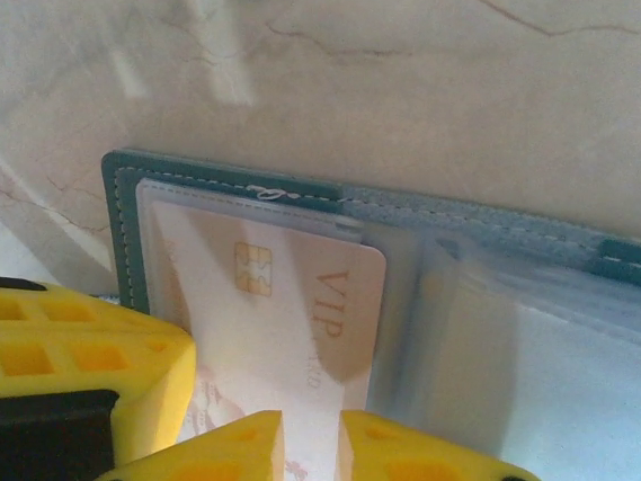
- claw alignment to the pale credit card at x=279, y=303: 0.6 cm left / 2.4 cm up
- sideways offset of the card holder at x=523, y=344 from fingertips: 3.3 cm right
- gripper advance to level with the pale credit card at x=279, y=303: 1.3 cm
